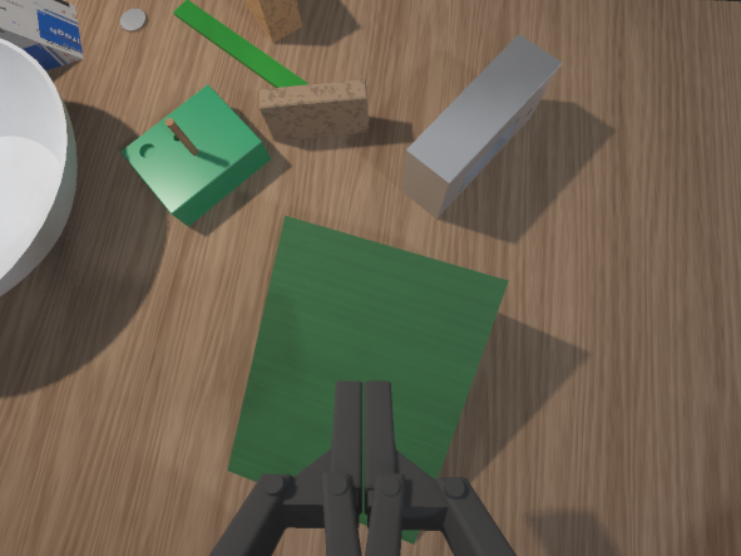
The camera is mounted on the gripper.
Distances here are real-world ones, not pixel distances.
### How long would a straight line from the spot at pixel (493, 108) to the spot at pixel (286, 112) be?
About 11.1 centimetres.

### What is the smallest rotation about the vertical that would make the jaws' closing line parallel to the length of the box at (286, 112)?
About 4°.

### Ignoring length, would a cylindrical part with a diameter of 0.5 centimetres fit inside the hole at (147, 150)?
Yep.

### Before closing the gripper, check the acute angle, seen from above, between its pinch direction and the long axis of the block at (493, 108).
About 47°.

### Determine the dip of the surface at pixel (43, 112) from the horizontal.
About 50°.

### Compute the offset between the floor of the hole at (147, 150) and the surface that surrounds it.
About 0.3 centimetres.

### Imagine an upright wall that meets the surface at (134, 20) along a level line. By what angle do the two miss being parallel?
About 89°.

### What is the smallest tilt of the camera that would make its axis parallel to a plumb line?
About 13°.

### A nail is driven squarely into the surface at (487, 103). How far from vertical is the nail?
About 0°.

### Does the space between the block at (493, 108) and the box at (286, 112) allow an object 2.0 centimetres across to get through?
Yep.

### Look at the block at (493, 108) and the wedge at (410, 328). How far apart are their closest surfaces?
About 4.1 centimetres.

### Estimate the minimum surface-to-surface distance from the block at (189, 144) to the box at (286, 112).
About 0.9 centimetres.

